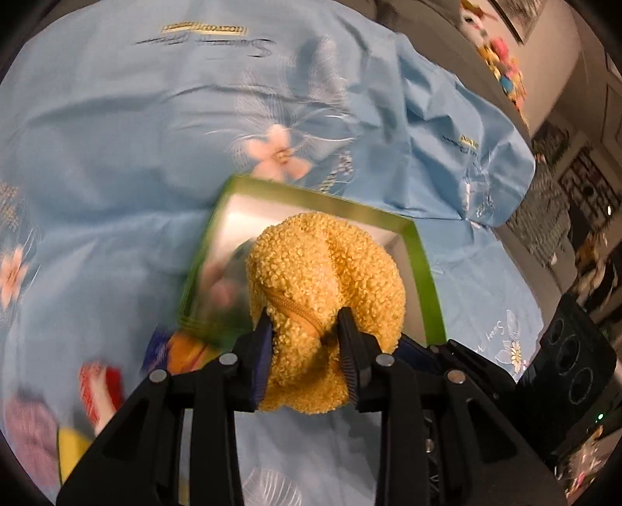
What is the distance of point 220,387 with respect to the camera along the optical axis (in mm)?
62

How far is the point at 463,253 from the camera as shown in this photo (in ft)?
1.571

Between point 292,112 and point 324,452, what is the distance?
0.381 metres

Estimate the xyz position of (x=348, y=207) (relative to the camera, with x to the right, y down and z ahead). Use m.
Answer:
(0.050, -0.063, 0.315)

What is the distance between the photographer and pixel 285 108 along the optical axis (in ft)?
0.819

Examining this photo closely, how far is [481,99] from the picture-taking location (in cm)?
40.9

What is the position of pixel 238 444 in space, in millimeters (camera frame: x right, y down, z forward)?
(-69, 178, 163)

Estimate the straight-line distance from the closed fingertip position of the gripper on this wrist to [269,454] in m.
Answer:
0.164

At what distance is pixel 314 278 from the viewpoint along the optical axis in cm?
11.4

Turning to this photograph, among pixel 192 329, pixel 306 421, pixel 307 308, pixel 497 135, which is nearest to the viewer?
pixel 307 308

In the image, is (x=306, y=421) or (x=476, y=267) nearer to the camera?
(x=306, y=421)

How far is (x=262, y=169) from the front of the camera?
286 mm

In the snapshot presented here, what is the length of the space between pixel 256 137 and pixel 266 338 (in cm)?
24.7

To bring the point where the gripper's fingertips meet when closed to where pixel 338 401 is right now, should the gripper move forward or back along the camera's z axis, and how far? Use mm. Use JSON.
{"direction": "back", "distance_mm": 20}

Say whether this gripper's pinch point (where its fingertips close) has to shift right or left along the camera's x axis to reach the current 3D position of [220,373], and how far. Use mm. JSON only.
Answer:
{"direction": "left", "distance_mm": 30}

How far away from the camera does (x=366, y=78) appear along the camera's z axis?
0.248 meters

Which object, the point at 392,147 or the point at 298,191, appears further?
the point at 392,147

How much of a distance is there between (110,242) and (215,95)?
228mm

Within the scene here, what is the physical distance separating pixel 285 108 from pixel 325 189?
0.156m

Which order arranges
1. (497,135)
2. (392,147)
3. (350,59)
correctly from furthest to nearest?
(497,135) > (392,147) > (350,59)

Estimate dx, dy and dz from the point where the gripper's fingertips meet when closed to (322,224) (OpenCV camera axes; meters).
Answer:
(0.007, -0.052, 0.007)

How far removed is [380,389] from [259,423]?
0.178 meters

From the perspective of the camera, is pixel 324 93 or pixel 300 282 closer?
pixel 300 282

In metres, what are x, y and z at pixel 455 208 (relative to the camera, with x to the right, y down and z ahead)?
(0.384, -0.124, 0.550)

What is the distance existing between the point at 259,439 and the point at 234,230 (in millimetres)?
254

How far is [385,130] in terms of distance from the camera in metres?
0.326

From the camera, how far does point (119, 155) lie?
0.194 meters
